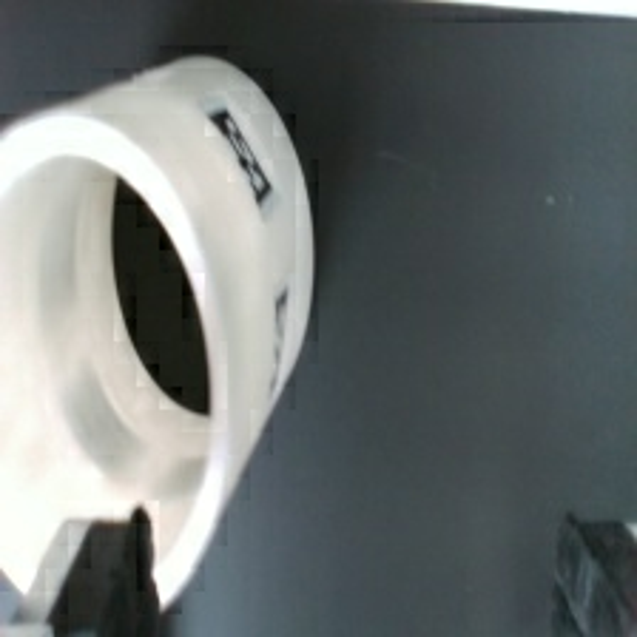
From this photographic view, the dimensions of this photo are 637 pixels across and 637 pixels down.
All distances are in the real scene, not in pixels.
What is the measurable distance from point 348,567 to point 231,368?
132 mm

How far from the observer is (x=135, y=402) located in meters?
0.171

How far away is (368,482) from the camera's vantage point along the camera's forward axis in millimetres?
203

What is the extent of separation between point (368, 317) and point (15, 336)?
4.94 inches

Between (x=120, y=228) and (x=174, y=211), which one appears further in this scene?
(x=120, y=228)

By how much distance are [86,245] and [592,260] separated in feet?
0.653

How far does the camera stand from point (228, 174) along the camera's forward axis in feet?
0.380

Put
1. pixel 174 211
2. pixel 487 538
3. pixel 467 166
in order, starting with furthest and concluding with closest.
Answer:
pixel 487 538, pixel 467 166, pixel 174 211

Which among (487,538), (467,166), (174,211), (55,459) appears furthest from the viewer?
(487,538)

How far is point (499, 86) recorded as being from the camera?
181mm

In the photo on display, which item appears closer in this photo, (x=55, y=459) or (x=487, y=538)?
(x=55, y=459)

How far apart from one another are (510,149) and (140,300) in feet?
0.519

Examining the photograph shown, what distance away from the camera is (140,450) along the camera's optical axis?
15.3 centimetres

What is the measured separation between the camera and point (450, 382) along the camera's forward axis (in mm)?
197

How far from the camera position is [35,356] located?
124 mm

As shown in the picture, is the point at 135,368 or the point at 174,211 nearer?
the point at 174,211

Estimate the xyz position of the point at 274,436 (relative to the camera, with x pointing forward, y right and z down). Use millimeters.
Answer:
(200, -22, 31)

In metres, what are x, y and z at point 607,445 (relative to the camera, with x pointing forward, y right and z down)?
(0.200, 0.126, 0.033)

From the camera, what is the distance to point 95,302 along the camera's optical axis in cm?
16.6

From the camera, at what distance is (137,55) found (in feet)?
0.592

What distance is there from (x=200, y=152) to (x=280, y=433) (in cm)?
10.6

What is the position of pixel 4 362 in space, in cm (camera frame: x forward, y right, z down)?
(11.1, -7.8, 0.7)
